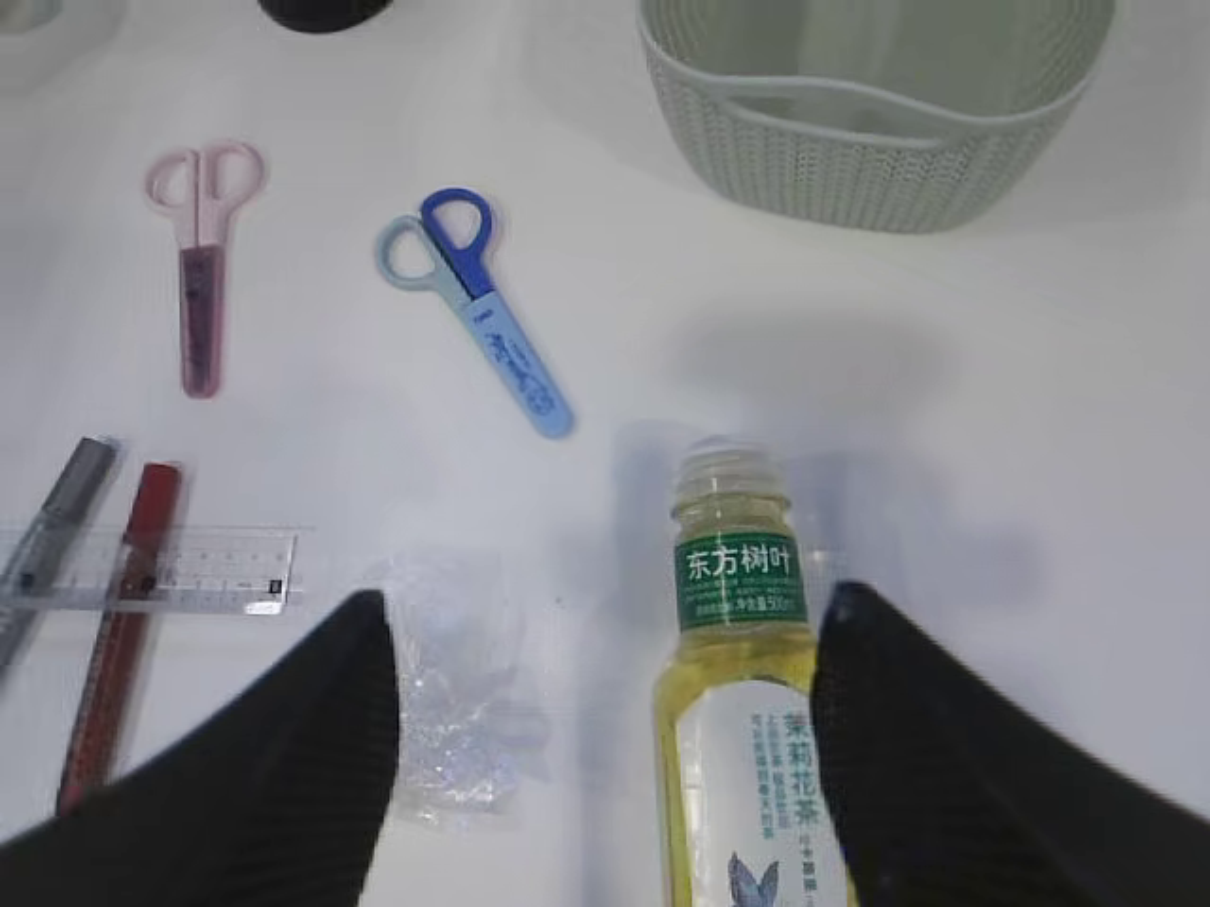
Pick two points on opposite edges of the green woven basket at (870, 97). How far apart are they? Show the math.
Real span ≈ 13.1 cm
Edge pixels: (664, 117), (1067, 117)
Span in the image = 1067 - 664 = 403 px
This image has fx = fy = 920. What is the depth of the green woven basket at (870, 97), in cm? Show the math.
Distance = focal length · real span / span in the image = 920 · 13.1 / 403 = 29.9 cm
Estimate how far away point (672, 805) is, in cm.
26.2
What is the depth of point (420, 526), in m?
0.357
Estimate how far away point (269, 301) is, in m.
0.400
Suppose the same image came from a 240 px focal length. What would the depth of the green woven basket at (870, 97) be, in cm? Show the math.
Distance = focal length · real span / span in the image = 240 · 13.1 / 403 = 7.8 cm
